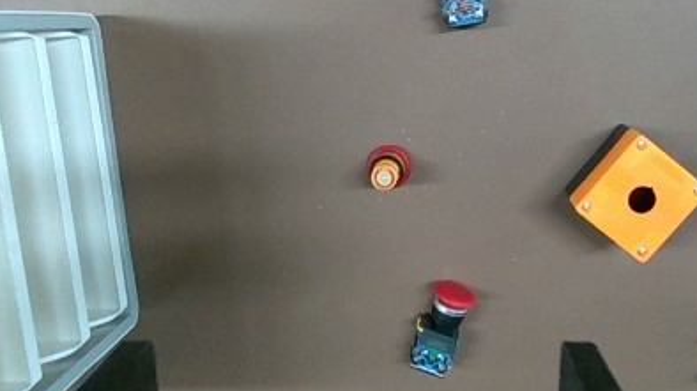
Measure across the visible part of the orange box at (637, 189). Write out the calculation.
Real span ≈ 7.6 cm
Edge pixels: (603, 232), (666, 154)
Apparent span = √((666 - 603)² + (232 - 154)²) = 100 px
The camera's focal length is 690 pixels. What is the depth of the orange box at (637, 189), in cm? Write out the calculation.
Distance from the camera = focal length × real span / apparent span = 690 × 7.6 / 100 = 52.4 cm
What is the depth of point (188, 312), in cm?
63.2
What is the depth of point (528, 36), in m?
0.574
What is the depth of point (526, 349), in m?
0.620
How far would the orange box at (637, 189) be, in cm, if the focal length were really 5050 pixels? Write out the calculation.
Distance from the camera = focal length × real span / apparent span = 5050 × 7.6 / 100 = 383.8 cm
